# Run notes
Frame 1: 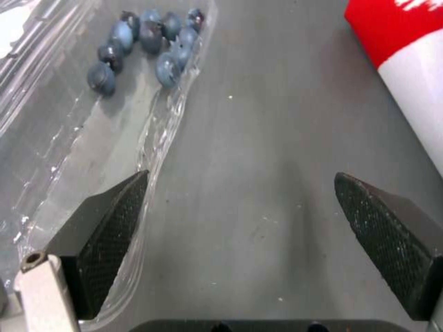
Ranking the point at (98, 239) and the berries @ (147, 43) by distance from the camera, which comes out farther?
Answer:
berries @ (147, 43)
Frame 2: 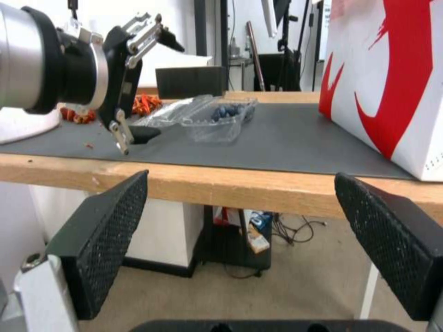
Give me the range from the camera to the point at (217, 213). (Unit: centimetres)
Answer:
145.3
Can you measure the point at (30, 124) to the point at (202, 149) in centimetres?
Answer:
33.3
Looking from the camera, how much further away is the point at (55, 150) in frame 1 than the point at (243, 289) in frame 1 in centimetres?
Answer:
3.4
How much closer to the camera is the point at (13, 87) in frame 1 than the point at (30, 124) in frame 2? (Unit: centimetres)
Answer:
22.7
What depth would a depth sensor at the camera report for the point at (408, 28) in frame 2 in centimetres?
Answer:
23.9
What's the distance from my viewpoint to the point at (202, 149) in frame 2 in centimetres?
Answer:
34.1
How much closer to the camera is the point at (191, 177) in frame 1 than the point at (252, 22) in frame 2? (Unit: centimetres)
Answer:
239.0
